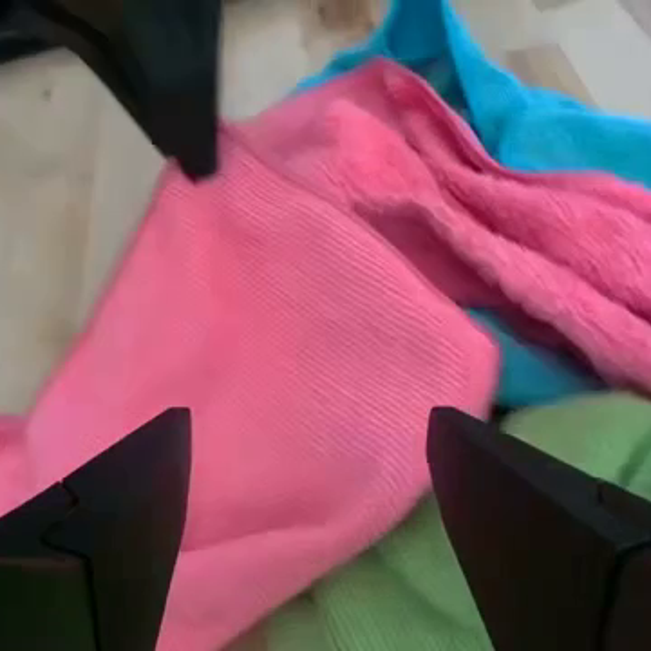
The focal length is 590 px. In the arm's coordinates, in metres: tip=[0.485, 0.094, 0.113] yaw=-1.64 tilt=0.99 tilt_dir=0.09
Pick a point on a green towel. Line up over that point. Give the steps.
Green towel: at (395, 603)
Spot straight below the gripper: (353, 525)
Offset right in the image ≈ 0.008 m
Offset up in the image ≈ -0.017 m
Image right, in the arm's axes = (cos(yaw), sin(yaw)) = (cos(-1.64), sin(-1.64)) = (-0.069, -0.998)
Image up, in the arm's axes = (-sin(yaw), cos(yaw)) = (0.998, -0.069)
Move = offset right × image right + offset up × image up = 0.008 × (-0.069, -0.998) + (-0.017) × (0.998, -0.069) = (-0.018, -0.007) m
New position = tip + move = (0.485, 0.094) + (-0.018, -0.007) = (0.467, 0.087) m
Length of the move = √((-0.018)² + (-0.007)²) = 0.019 m
Lined up to begin with (within 0.02 m)? 0.019 < 0.02, so yes
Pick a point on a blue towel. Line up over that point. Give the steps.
Blue towel: at (547, 134)
Spot straight below the gripper: (353, 525)
Offset right in the image ≈ 0.097 m
Offset up in the image ≈ 0.169 m
Image right, in the arm's axes = (cos(yaw), sin(yaw)) = (cos(-1.64), sin(-1.64)) = (-0.069, -0.998)
Image up, in the arm's axes = (-sin(yaw), cos(yaw)) = (0.998, -0.069)
Move = offset right × image right + offset up × image up = 0.097 × (-0.069, -0.998) + 0.169 × (0.998, -0.069) = (0.162, -0.108) m
New position = tip + move = (0.485, 0.094) + (0.162, -0.108) = (0.647, -0.014) m
Length of the move = √(0.162² + (-0.108)²) = 0.195 m
Lined up to begin with (within 0.02 m)? 0.195 ≥ 0.02, so no
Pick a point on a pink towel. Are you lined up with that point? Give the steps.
Pink towel: at (281, 322)
Spot straight below the gripper: (353, 525)
Offset right in the image ≈ -0.017 m
Offset up in the image ≈ 0.064 m
Image right, in the arm's axes = (cos(yaw), sin(yaw)) = (cos(-1.64), sin(-1.64)) = (-0.069, -0.998)
Image up, in the arm's axes = (-sin(yaw), cos(yaw)) = (0.998, -0.069)
Move = offset right × image right + offset up × image up = -0.017 × (-0.069, -0.998) + 0.064 × (0.998, -0.069) = (0.065, 0.013) m
New position = tip + move = (0.485, 0.094) + (0.065, 0.013) = (0.550, 0.107) m
Length of the move = √(0.065² + 0.013²) = 0.066 m
Lined up (within 0.02 m)? 0.066 ≥ 0.02, so no
